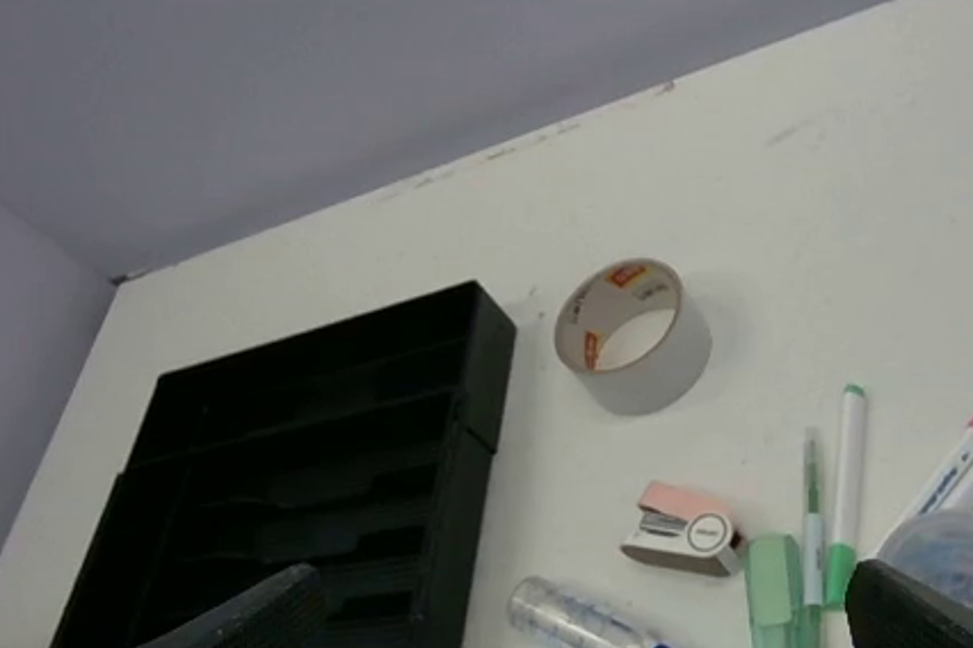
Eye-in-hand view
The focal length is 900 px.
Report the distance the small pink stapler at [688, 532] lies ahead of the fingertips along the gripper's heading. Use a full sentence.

Along the tool axis, the small pink stapler at [688, 532] sits beyond the tool tip by 181 mm.

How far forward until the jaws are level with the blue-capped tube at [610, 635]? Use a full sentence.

In the pointing direction, the distance still to close between the jaws and the blue-capped tube at [610, 635] is 140 mm.

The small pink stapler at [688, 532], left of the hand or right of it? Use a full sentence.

The lateral correction needed for the small pink stapler at [688, 532] is to the right.

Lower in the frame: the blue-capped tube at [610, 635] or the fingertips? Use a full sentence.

In the frame, the blue-capped tube at [610, 635] appears lower than the fingertips.

